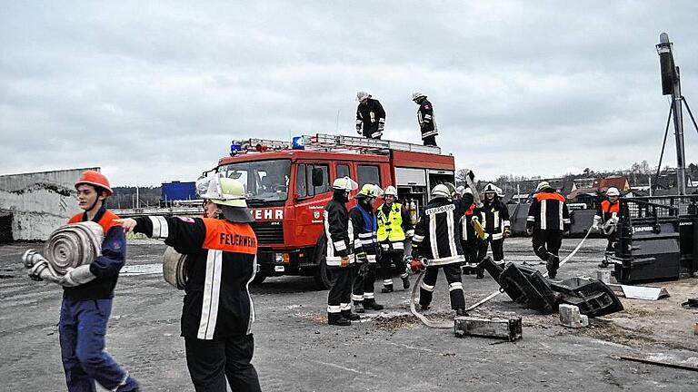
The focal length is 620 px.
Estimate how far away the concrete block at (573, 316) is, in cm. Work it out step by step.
Edges: (558, 316), (587, 316)
Actual size ≈ 34.2 cm
Size in the image = 587 − 558 = 29 px
Depth = focal length × actual size / size in the image = 620 × 34.2 / 29 = 731.2 cm
